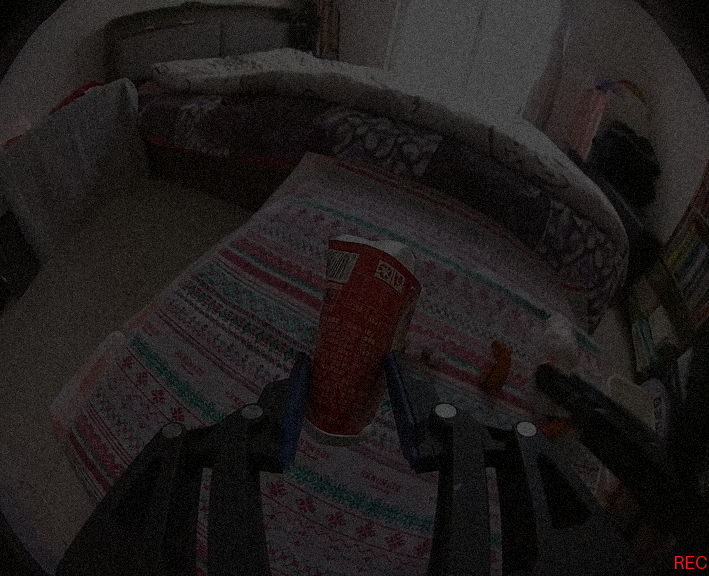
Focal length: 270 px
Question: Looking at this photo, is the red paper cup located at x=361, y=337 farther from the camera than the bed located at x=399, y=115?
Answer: no

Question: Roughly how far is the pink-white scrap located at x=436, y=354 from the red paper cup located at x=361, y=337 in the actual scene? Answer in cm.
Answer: 18.8

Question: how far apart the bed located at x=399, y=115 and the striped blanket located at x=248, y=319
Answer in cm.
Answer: 54.4

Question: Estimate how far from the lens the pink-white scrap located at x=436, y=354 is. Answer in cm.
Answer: 27.1

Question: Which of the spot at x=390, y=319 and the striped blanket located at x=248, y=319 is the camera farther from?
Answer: striped blanket located at x=248, y=319

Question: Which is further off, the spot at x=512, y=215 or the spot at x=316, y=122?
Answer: spot at x=316, y=122

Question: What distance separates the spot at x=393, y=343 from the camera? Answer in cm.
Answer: 12.0

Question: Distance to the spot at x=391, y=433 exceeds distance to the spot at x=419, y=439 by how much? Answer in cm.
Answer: 15.8

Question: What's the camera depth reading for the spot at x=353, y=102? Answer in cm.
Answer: 54.7

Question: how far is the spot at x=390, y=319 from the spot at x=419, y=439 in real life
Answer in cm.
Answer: 5.8

